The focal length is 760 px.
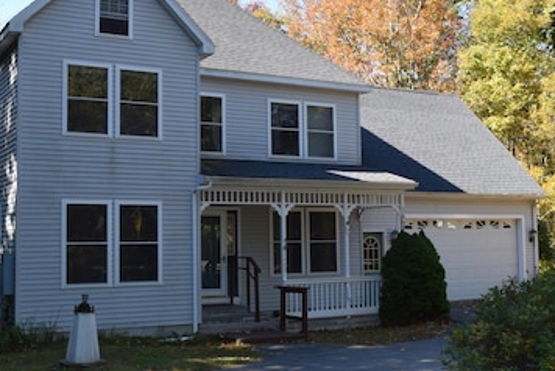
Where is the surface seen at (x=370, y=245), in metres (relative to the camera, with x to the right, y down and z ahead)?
(2.37, 1.53, 19.46)

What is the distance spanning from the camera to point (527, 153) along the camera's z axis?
109ft

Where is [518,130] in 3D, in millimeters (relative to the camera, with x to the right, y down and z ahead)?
(10532, -2427, 33302)

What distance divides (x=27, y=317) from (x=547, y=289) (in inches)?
366

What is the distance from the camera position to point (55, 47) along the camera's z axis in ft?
46.5

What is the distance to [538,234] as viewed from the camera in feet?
80.7

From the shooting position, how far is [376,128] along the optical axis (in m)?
22.3

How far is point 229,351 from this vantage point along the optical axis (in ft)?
44.2

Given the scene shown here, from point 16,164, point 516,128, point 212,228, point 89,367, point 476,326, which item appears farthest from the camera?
point 516,128

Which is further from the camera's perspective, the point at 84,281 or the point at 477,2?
the point at 477,2

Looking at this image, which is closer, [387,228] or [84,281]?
[84,281]

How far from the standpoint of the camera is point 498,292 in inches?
331

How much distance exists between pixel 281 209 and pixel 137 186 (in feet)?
9.87

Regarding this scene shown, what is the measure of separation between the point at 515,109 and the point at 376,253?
51.8ft

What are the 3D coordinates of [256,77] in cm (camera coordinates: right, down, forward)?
(-48, -244, 1703)

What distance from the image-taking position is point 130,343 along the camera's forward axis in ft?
45.3

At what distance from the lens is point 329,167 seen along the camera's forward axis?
18.1 metres

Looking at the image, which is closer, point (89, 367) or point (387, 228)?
point (89, 367)

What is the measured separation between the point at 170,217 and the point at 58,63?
12.0 feet

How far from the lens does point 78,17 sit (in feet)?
47.3

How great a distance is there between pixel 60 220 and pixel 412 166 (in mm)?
10524

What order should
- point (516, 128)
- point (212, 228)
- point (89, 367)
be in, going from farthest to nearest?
point (516, 128) > point (212, 228) > point (89, 367)

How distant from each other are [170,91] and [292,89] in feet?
12.0
